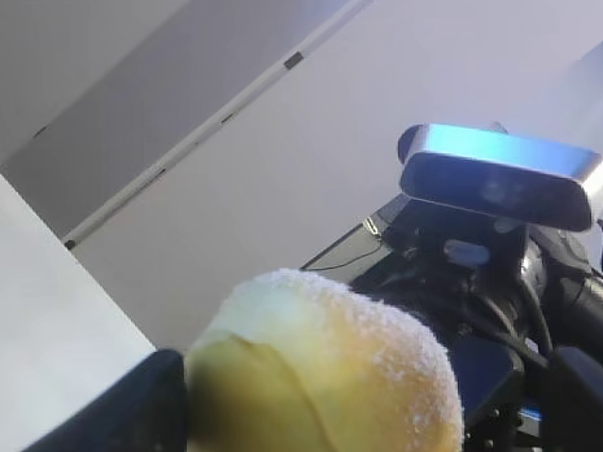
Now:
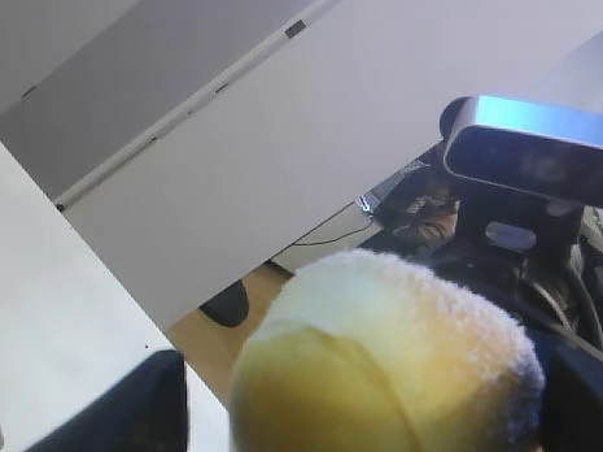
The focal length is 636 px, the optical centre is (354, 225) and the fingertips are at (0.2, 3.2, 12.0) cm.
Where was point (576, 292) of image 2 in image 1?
[526, 303]
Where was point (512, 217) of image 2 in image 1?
[466, 235]
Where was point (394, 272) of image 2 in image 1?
[310, 288]
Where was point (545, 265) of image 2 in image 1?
[498, 278]
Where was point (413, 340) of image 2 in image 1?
[321, 346]
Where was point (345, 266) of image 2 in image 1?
[269, 284]
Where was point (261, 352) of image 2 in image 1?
[197, 358]
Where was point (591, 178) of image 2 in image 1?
[527, 198]
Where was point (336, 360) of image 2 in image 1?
[254, 363]
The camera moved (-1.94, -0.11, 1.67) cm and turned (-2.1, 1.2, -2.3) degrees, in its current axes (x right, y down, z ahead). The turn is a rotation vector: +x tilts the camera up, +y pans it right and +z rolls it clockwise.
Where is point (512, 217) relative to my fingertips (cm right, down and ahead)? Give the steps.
Same point in image 1: (466, 235)
Lens distortion: small
Corrected for the turn = (466, 235) rotated by (2.1, -1.2, 2.3) degrees = (452, 216)
Parallax in x = 452 - 512 = -60 px
Pixels from centre = 452 - 354 = 98 px
Depth = (focal length * move right - pixels from centre * move ahead) / parallax = (636 * (-1.94) - 98 * 1.67) / (-60) = (-1233.84 - 163.66) / (-60) = -1397.5 / (-60) = 23.3 cm
Right of the camera = (x - centre x) * depth / focal length = (512 - 354) * 23.3 / 636 = 5.8 cm
Down from the camera = (y - centre y) * depth / focal length = (217 - 225) * 23.3 / 636 = -0.3 cm
From the fingertips = (right, down, depth) - fingertips = (5.8, -0.3, 23.3) - (0.2, 3.2, 12.0) = (5.6, -3.5, 11.3) cm
Between the fingers? no
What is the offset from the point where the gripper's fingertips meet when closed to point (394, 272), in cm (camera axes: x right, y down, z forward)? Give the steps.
Same point in image 1: (310, 288)
Lens distortion: small
Corrected for the turn = (310, 288) rotated by (2.1, -1.2, 2.3) degrees = (295, 263)
Parallax in x = 295 - 394 = -99 px
Pixels from centre = 295 - 354 = -59 px
Depth = (focal length * move right - pixels from centre * move ahead) / parallax = (636 * (-1.94) - (-59) * 1.67) / (-99) = (-1233.84 - (-98.53)) / (-99) = -1135.31 / (-99) = 11.5 cm
Right of the camera = (x - centre x) * depth / focal length = (394 - 354) * 11.5 / 636 = 0.7 cm
Down from the camera = (y - centre y) * depth / focal length = (272 - 225) * 11.5 / 636 = 0.8 cm
From the fingertips = (right, down, depth) - fingertips = (0.7, 0.8, 11.5) - (0.2, 3.2, 12.0) = (0.5, -2.4, -0.5) cm
Between the fingers? no
